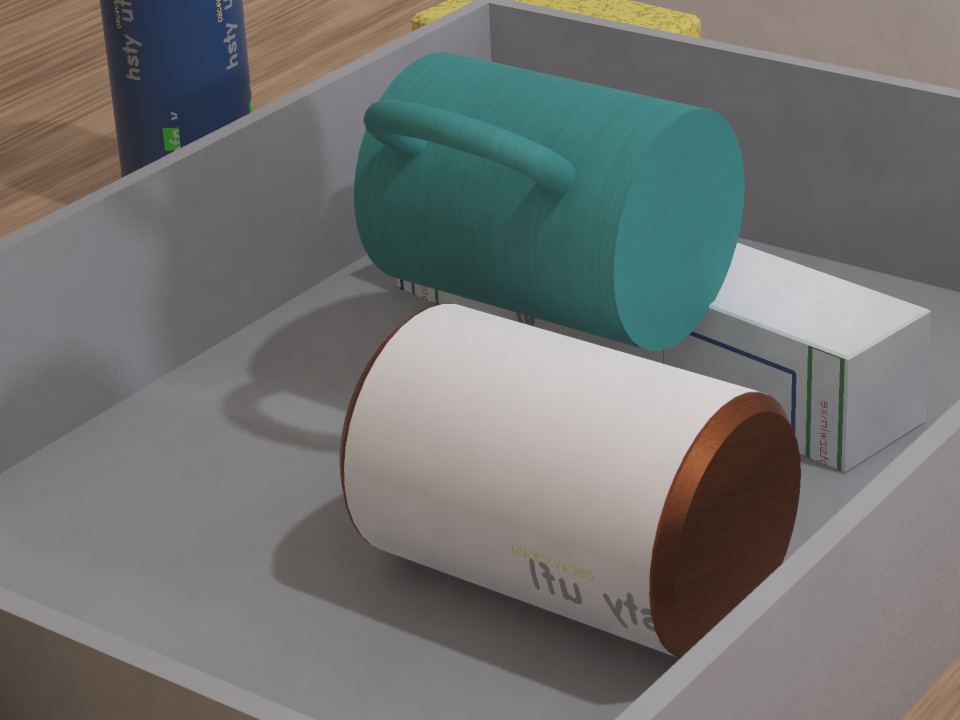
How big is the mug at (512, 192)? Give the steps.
Actual span ≈ 12.1 cm
Edges: (358, 159), (736, 242)
Apparent span = √((736 − 358)² + (242 − 159)²) = 387 px
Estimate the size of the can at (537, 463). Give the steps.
Actual span ≈ 12.7 cm
Edges: (350, 401), (787, 547)
Apparent span = √((787 − 350)² + (547 − 401)²) = 461 px
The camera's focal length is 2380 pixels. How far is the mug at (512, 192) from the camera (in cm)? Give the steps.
Depth = focal length × actual span ÷ apparent span = 2380 × 12.1 ÷ 387 = 74.4 cm
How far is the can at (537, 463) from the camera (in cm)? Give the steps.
Depth = focal length × actual span ÷ apparent span = 2380 × 12.7 ÷ 461 = 65.6 cm
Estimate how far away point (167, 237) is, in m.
0.788
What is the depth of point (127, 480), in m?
0.744
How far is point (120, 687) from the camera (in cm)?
53.6
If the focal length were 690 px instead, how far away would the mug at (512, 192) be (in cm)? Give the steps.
Depth = focal length × actual span ÷ apparent span = 690 × 12.1 ÷ 387 = 21.6 cm
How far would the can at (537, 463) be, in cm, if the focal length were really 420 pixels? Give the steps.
Depth = focal length × actual span ÷ apparent span = 420 × 12.7 ÷ 461 = 11.6 cm
